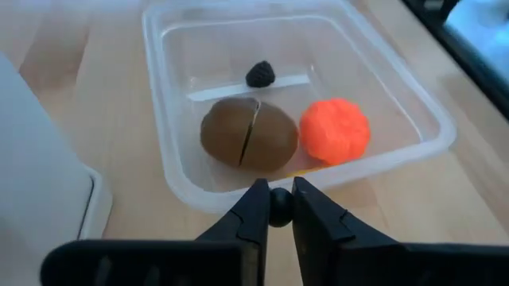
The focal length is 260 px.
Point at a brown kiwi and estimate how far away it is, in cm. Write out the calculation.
Pixel: (250, 135)
Edge pixels: (201, 124), (296, 142)
Size in the image = sqrt((296 - 201)^2 + (142 - 124)^2) = 97 px
True size ≈ 6.4 cm
Distance = focal length * true size / size in the image = 260 * 6.4 / 97 = 17.2 cm
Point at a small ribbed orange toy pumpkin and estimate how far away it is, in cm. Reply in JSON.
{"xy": [335, 124], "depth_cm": 18.0}
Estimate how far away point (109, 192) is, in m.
0.168
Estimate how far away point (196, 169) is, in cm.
19.1
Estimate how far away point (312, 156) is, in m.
0.206
